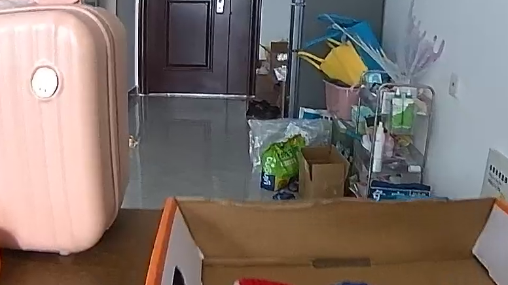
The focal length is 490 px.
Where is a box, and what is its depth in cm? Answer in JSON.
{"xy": [324, 168], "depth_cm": 225.2}
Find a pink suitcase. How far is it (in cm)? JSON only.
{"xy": [22, 91], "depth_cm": 37.1}
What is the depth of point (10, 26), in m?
0.350
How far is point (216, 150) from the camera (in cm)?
323.9
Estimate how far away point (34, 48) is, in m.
0.359
